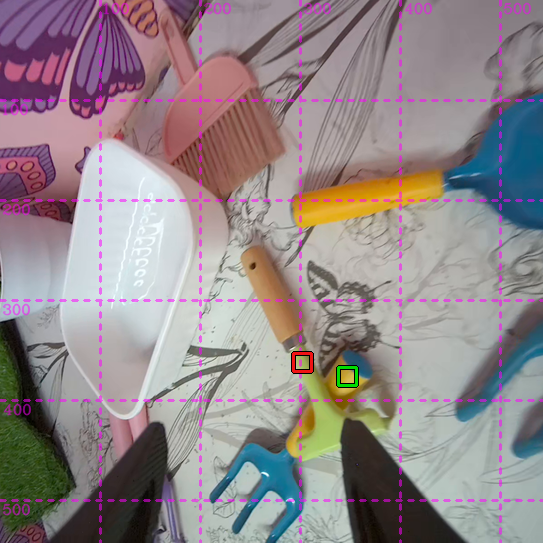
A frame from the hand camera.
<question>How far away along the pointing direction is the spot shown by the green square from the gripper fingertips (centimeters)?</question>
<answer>10.4</answer>
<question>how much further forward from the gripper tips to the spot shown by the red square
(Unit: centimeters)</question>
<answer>11.9</answer>
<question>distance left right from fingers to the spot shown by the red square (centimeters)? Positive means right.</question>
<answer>+3.6</answer>
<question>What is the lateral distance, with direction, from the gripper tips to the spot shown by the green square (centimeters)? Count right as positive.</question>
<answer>+6.7</answer>
